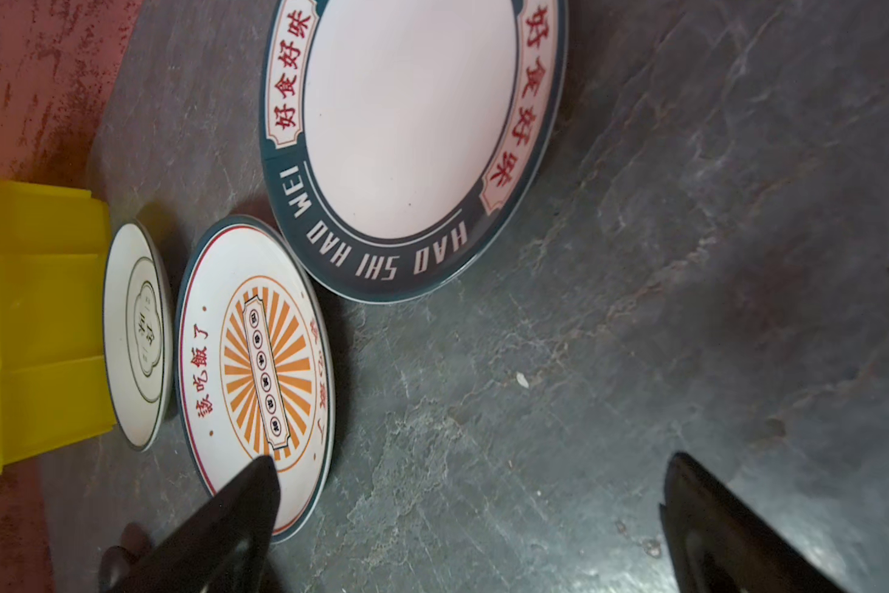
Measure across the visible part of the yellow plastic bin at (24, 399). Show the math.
Real size ≈ 22.9 cm
Edges: (19, 182), (26, 457)
Size in the image = √((26 - 19)² + (457 - 182)²) = 275 px
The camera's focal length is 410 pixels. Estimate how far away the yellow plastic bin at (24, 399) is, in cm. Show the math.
Depth = focal length · real size / size in the image = 410 · 22.9 / 275 = 34.1 cm
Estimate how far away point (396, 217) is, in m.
0.191
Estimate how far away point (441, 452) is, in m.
0.184
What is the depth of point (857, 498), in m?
0.106
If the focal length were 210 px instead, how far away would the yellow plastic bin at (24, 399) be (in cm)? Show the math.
Depth = focal length · real size / size in the image = 210 · 22.9 / 275 = 17.5 cm
